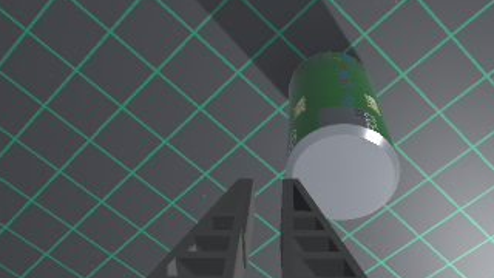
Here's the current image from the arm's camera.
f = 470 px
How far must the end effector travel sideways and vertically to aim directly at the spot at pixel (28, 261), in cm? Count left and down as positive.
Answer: (+25.5, +24.8)
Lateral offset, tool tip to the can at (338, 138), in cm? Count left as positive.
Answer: -3.3
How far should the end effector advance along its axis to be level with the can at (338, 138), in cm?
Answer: 9.4
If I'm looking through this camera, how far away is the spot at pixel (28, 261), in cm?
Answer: 46.3
